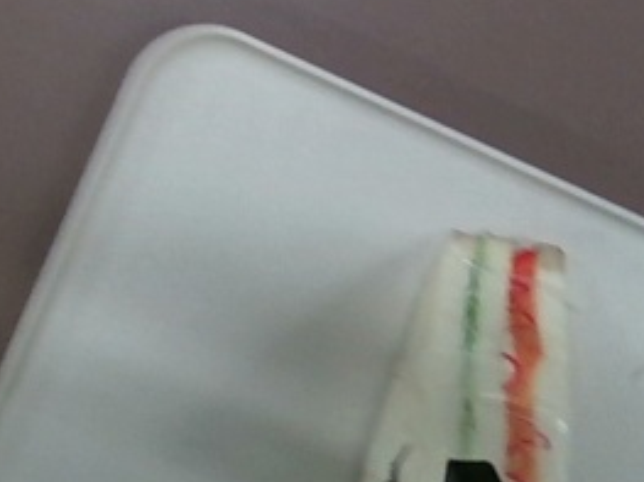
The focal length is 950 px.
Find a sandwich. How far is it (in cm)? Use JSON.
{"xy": [478, 390], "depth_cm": 37.5}
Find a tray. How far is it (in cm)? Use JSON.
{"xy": [189, 400], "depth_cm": 39.4}
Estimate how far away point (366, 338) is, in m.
0.390
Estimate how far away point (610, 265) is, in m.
0.383
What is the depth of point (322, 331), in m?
0.390
